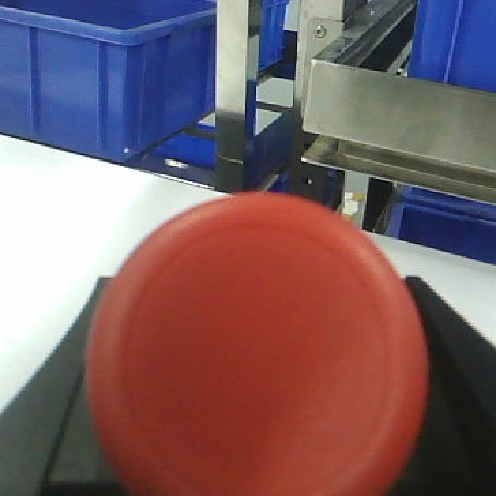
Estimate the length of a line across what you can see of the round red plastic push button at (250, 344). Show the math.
Real size ≈ 4.1 cm
Edge pixels: (89, 344), (424, 344)
Size in the image = 424 - 89 = 335 px
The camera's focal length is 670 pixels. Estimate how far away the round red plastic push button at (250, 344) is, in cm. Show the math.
Depth = focal length * real size / size in the image = 670 * 4.1 / 335 = 8.2 cm
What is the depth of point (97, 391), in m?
0.08
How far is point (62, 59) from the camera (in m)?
0.82
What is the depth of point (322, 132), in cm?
61.4
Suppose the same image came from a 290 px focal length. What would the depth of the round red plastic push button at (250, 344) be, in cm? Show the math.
Depth = focal length * real size / size in the image = 290 * 4.1 / 335 = 3.5 cm
